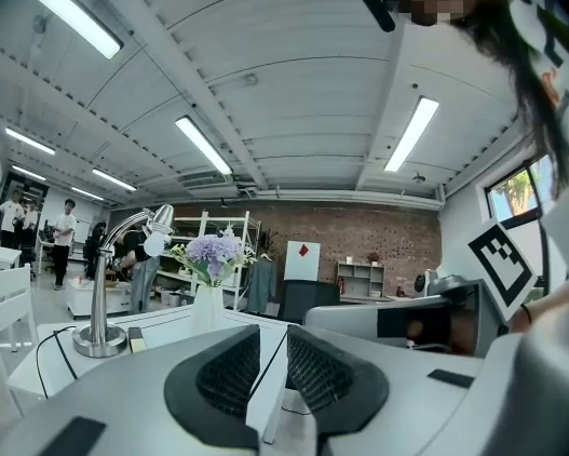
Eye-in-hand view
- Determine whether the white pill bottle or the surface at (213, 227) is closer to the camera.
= White pill bottle not visible
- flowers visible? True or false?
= True
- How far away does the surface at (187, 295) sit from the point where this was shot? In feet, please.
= 8.2
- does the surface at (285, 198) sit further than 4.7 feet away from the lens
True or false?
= True
